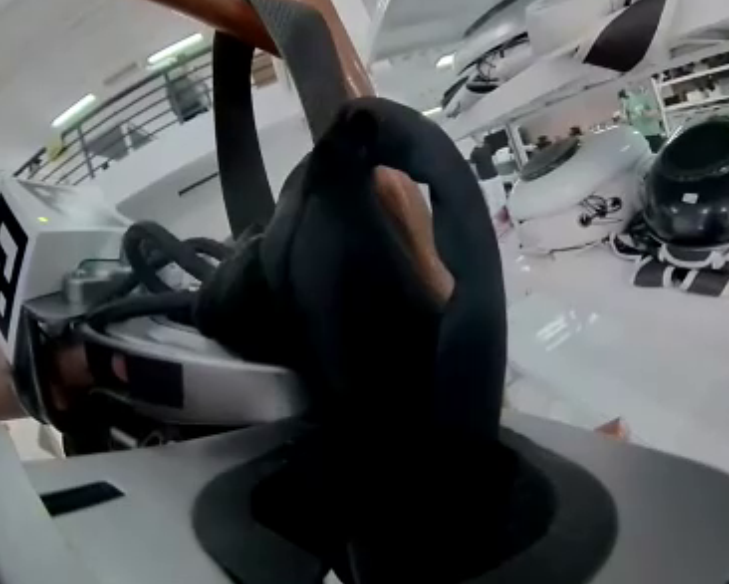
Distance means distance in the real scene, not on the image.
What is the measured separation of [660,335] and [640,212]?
0.413 meters

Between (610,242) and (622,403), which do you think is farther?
(610,242)

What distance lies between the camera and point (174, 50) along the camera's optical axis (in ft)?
9.697

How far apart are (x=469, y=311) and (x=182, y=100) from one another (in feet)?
15.477

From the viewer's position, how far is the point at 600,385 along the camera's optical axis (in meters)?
0.351

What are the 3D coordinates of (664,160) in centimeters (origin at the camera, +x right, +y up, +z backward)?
(57.9, 24.3, -38.1)

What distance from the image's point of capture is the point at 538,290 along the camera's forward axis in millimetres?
633

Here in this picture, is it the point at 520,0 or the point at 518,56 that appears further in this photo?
the point at 520,0

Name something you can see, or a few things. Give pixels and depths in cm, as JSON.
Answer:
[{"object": "backpack", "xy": [383, 280], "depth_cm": 9.3}]

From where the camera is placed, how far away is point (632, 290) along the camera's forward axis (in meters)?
0.440

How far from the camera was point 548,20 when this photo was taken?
0.763 feet

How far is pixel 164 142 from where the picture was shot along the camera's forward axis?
3331 mm

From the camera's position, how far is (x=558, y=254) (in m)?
0.698

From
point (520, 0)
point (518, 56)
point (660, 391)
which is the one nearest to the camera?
point (660, 391)

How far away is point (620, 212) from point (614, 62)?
50.2cm

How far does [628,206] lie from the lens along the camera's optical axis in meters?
0.553

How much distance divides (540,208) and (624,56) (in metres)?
0.484

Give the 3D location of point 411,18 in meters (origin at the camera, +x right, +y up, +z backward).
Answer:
(0.132, 0.917, -0.769)
